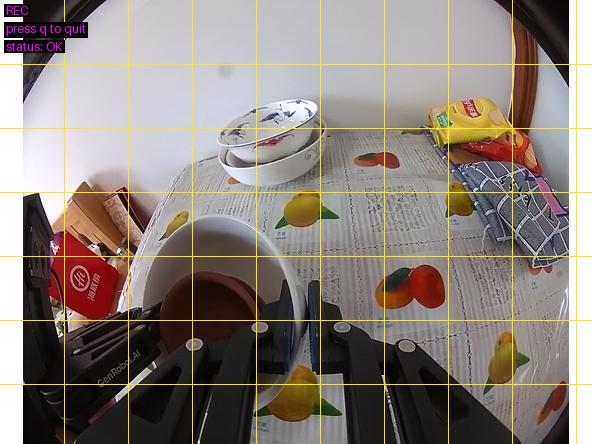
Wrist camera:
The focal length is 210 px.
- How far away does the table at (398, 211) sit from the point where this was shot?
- around 10.7 in
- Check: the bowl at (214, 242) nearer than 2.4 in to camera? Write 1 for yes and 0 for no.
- 0
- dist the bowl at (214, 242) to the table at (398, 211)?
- around 9.5 in
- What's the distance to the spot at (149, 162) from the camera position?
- around 19.2 in
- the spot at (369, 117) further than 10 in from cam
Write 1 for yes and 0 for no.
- 1
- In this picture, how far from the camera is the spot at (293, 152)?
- around 12.3 in
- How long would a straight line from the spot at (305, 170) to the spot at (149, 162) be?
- around 19.9 in
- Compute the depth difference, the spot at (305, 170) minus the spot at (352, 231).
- around 2.0 in
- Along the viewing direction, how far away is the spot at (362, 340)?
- around 2.7 in
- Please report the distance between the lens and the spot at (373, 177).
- around 12.4 in
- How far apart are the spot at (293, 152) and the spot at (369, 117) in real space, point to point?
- around 9.1 in
